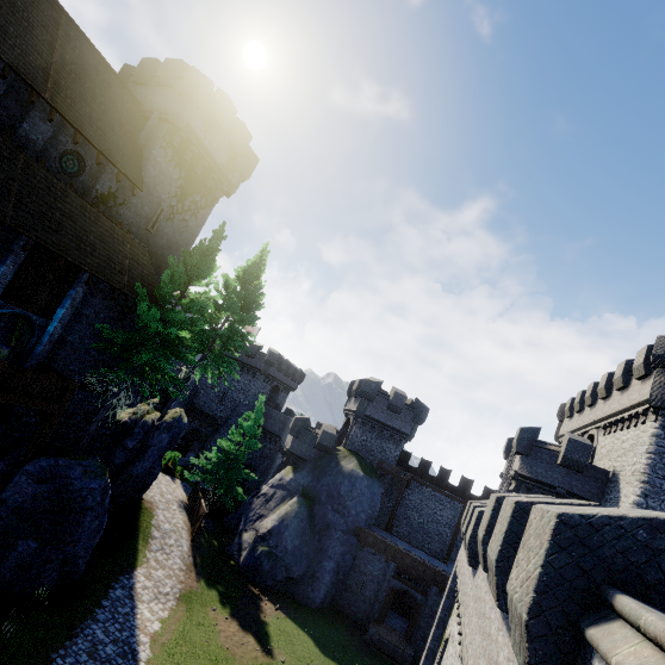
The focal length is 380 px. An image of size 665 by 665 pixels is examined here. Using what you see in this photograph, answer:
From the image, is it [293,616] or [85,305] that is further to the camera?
[293,616]

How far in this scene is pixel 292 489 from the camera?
31.0m

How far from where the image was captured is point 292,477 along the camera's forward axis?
31.9m

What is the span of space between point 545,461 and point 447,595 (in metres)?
11.1

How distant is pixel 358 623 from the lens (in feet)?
87.0

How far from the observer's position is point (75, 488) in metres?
15.7

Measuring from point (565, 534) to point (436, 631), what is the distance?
20.0 m

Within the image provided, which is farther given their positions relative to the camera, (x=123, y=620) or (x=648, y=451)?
(x=648, y=451)

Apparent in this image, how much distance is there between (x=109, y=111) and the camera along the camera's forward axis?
21.5m

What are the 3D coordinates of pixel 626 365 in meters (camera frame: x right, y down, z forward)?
(18.84, 2.16, 24.87)

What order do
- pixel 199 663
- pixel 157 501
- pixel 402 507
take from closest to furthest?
pixel 199 663 < pixel 157 501 < pixel 402 507

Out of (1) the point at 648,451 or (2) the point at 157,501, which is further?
(2) the point at 157,501

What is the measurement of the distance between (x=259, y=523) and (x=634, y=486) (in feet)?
80.2

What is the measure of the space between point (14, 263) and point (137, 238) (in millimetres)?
7868

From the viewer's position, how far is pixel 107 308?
20130mm

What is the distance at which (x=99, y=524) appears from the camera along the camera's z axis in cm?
1713

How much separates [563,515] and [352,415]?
1327 inches

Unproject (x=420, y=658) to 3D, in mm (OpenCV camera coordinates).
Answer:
(5861, 22023, 25020)

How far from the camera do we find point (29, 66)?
55.3ft

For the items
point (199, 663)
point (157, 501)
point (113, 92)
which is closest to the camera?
point (199, 663)

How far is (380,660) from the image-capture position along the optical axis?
2306 cm

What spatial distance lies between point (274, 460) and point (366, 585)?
1953cm

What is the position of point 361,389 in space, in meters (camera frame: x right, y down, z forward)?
(2.64, 5.32, 35.35)
